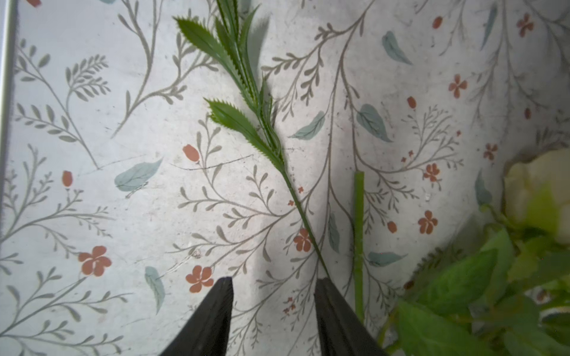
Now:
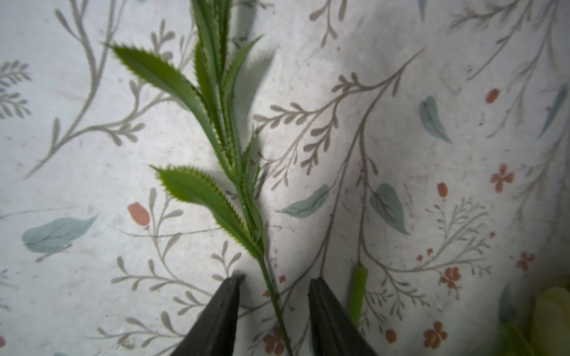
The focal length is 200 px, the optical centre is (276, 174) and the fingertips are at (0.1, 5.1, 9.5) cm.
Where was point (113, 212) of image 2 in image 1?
[173, 154]
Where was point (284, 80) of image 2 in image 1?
[279, 37]
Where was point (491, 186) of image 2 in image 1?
[450, 94]
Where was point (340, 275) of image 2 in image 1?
[344, 181]
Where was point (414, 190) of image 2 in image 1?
[389, 106]
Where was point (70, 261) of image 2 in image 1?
[148, 195]
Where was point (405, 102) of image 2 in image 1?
[371, 39]
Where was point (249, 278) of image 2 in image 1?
[276, 192]
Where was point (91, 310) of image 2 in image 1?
[167, 230]
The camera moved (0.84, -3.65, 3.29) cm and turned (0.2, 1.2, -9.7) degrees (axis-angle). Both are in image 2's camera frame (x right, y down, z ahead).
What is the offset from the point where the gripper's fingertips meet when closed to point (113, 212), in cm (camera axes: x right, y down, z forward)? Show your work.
Same point in image 1: (173, 154)
Lens distortion: small
Without the rotation = (173, 154) rotated by (-0.2, -1.2, 9.7) degrees = (173, 137)
Shift in y = 137 - 212 = -75 px
Pixels from centre = 137 - 174 = -37 px
Depth = (focal length · move down - pixels from centre · move ahead) / shift = (200 · (-3.65) - (-37) · 3.29) / (-75) = (-730 - (-121.73)) / (-75) = -608.27 / (-75) = 8.1 cm
Right of the camera = (x - centre x) · depth / focal length = (113 - 276) · 8.1 / 200 = -6.6 cm
Down from the camera = (y - centre y) · depth / focal length = (212 - 174) · 8.1 / 200 = 1.5 cm
Offset = (right, down, depth) - fingertips = (-6.6, 1.5, 8.1) - (0.1, 5.1, 9.5) = (-6.7, -3.6, -1.4) cm
Would the fingertips close on that exact spot? no
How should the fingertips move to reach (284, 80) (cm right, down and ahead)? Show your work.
Same point in image 1: (279, 37)
Lens distortion: small, but non-square pixels can throw off triangulation
Depth by eye ≈ 8.6 cm
Right of the camera ≈ 0.3 cm
Down from the camera ≈ -3.8 cm
Offset = (right, down, depth) - fingertips = (0.3, -3.8, 8.6) - (0.1, 5.1, 9.5) = (0.2, -8.9, -0.9) cm
Would the fingertips close on that exact spot? no
